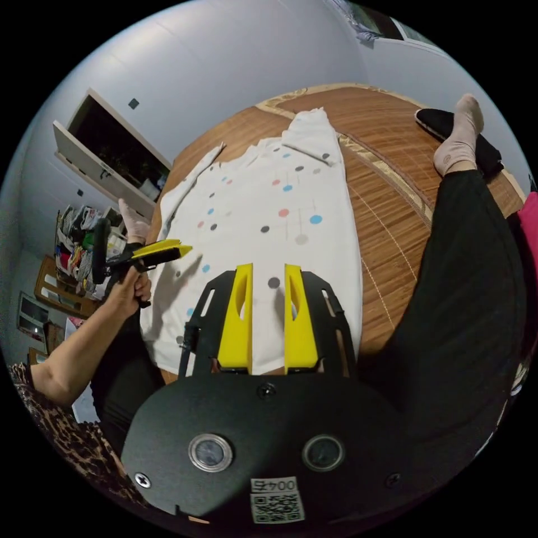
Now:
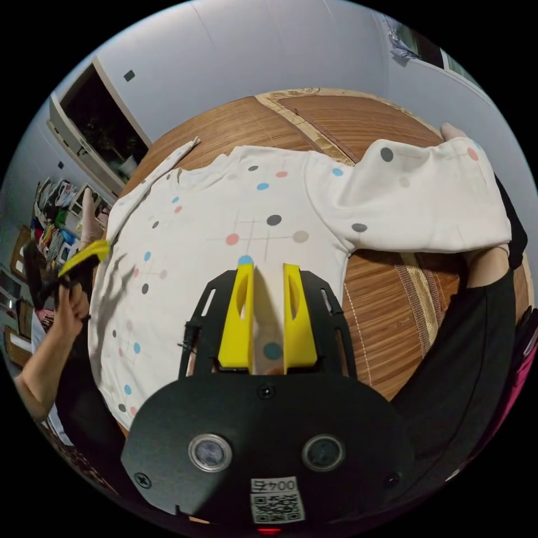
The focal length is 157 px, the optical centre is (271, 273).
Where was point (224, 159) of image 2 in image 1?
[254, 149]
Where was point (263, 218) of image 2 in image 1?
[292, 169]
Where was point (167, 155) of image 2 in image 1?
[198, 160]
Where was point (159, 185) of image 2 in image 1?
[204, 176]
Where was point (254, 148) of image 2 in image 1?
[274, 138]
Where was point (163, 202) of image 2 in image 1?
[213, 182]
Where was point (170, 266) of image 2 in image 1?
[233, 208]
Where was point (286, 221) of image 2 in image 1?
[306, 167]
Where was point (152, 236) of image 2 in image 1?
[212, 200]
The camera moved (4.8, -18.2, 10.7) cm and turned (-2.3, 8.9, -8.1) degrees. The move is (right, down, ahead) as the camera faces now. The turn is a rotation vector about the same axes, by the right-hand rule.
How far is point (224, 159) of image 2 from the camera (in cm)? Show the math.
In image 1: (254, 149)
Lens distortion: too large to triangulate
Estimated depth ≈ 30.0 cm
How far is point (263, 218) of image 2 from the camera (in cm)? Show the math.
In image 1: (292, 169)
Lens distortion: too large to triangulate
Estimated depth ≈ 22.7 cm
